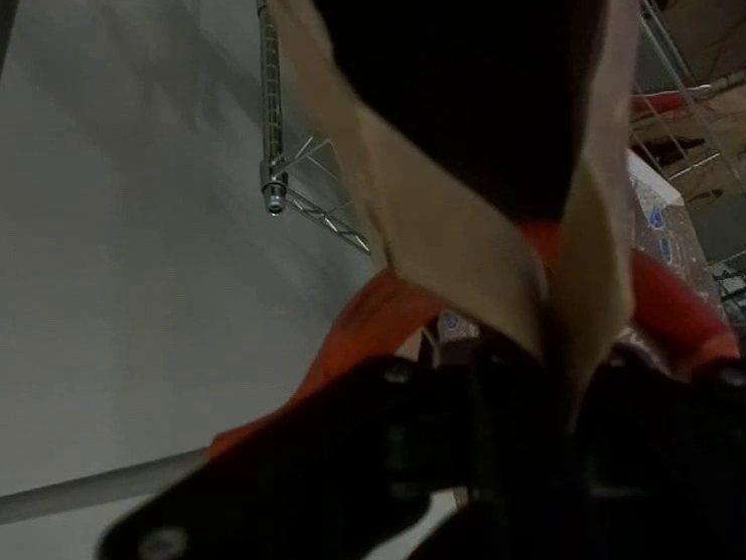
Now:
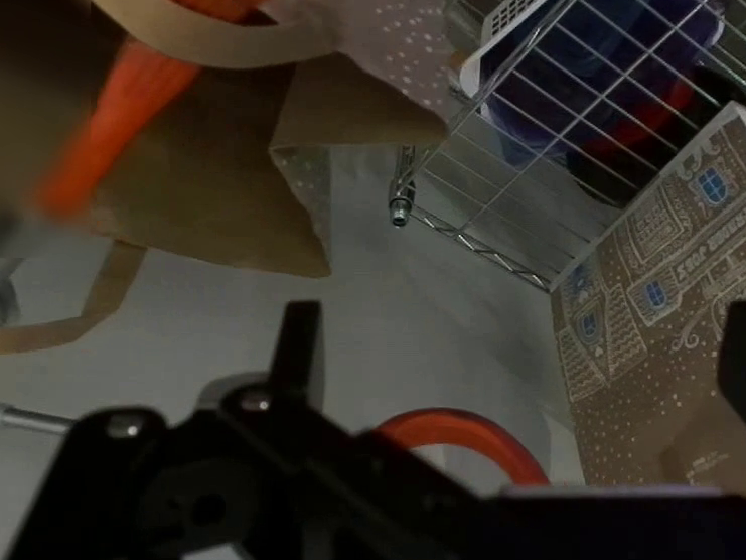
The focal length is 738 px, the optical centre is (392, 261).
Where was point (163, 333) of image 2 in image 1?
[18, 343]
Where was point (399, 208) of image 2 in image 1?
[274, 194]
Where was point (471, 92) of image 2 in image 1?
hidden
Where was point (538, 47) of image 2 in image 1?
hidden
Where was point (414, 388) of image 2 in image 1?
[265, 366]
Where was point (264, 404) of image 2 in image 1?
on the gripper
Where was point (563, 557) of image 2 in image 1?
on the gripper
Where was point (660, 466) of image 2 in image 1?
hidden
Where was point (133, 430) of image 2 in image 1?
on the gripper
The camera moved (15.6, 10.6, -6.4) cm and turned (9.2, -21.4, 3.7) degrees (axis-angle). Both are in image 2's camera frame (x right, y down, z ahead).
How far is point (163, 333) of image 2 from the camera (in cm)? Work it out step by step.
In image 1: (18, 343)
Lens distortion: small
With the camera's turn undone = (18, 343) rotated by (-9.2, 21.4, -3.7) degrees = (324, 466)
Parallax in x = 324 - 163 = 161 px
Pixels from centre = 324 - 392 = -68 px
Depth = (focal length * move right - pixels from centre * move ahead) / parallax = (738 * 15.6 - (-68) * (-6.4)) / 161 = (11512.8 - 435.2) / 161 = 11077.6 / 161 = 68.8 cm
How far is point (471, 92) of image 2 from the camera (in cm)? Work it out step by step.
In image 1: hidden, so can't triangulate
Depth: about 91.6 cm
